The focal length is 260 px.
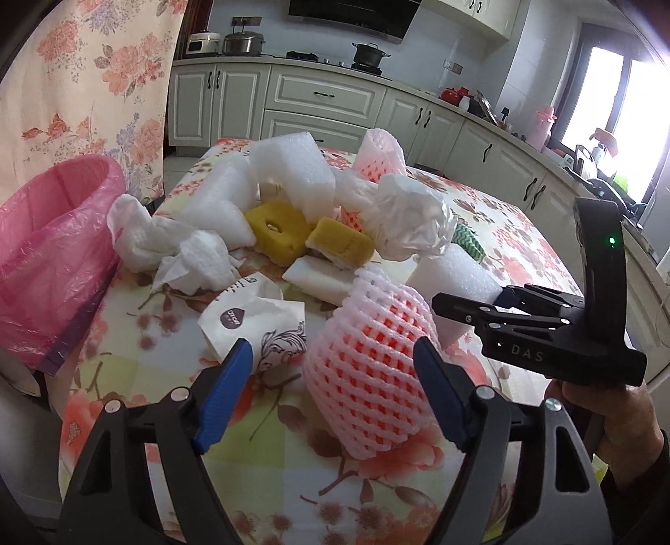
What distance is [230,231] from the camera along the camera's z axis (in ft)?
0.643

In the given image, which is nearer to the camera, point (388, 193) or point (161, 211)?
point (388, 193)

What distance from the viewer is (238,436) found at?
0.437 ft

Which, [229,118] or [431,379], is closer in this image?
[431,379]

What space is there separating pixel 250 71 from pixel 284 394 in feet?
5.862

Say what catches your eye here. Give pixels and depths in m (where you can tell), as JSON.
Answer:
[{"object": "crumpled paper cup", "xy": [251, 319], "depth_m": 0.142}, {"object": "pink foam net sleeve", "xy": [369, 365]}, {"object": "pink bag", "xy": [55, 252]}]

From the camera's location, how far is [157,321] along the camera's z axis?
6.67 inches

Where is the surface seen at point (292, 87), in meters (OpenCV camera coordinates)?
(-0.257, -1.185, 1.299)

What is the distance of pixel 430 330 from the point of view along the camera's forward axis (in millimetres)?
156

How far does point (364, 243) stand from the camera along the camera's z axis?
19.9 cm

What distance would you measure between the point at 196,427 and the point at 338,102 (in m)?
1.751

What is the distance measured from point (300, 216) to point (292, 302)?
0.107 metres

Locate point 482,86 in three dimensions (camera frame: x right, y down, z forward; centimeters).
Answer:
(122.0, -154.4, 141.6)

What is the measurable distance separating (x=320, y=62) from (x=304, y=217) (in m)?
1.608

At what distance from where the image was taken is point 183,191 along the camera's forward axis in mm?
288

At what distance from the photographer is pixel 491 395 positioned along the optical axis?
6.6cm

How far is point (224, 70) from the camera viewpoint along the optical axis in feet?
3.819

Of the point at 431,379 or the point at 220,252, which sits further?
the point at 220,252
